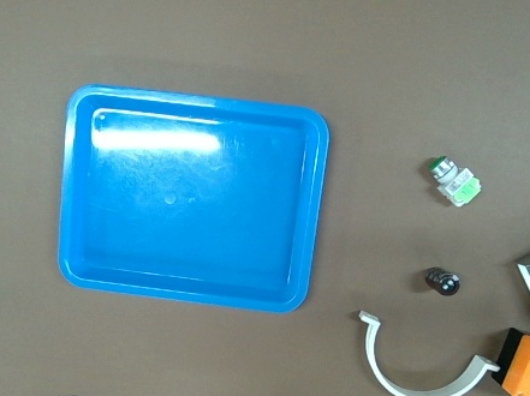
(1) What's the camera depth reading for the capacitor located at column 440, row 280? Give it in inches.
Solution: 23.1
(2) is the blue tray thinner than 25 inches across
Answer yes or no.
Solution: Yes.
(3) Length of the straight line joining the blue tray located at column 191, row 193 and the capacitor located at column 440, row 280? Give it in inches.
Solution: 13.3
